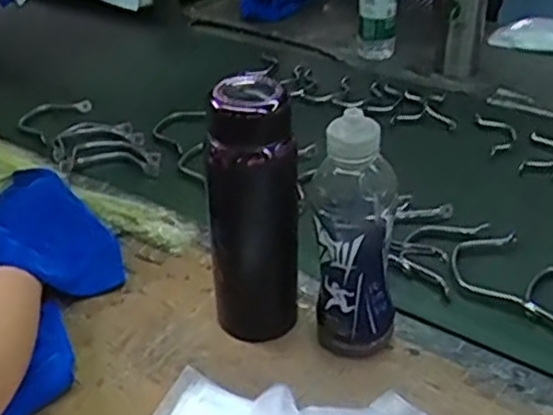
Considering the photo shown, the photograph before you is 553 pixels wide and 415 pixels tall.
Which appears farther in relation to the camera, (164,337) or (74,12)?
(74,12)

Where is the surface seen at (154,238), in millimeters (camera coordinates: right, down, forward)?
(-136, 34, 794)

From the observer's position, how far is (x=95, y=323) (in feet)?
2.25

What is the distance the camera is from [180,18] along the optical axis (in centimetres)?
141.3

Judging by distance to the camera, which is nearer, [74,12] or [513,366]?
[513,366]

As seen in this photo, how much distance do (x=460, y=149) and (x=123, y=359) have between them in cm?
59.2

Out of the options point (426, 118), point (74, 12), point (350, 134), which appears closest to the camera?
point (350, 134)

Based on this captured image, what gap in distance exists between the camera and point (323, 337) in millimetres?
653

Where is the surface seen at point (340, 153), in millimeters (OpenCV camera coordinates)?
(50, -42, 559)

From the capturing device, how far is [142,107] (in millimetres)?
1293

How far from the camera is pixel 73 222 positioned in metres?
0.76

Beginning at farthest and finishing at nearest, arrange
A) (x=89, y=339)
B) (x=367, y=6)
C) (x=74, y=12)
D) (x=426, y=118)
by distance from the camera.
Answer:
(x=74, y=12) > (x=367, y=6) > (x=426, y=118) > (x=89, y=339)

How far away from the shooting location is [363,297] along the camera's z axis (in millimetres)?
610

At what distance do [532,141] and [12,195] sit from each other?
26.24 inches

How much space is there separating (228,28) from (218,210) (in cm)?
85.6

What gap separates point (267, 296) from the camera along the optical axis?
2.146ft

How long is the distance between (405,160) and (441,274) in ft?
1.25

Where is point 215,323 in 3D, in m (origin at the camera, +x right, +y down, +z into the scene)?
(-0.058, 0.111, 0.680)

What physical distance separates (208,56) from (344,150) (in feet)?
2.71

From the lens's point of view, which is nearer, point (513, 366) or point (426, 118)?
point (513, 366)

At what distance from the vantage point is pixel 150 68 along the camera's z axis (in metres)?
1.34

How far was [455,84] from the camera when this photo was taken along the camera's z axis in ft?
3.95

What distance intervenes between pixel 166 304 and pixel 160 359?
0.247 feet
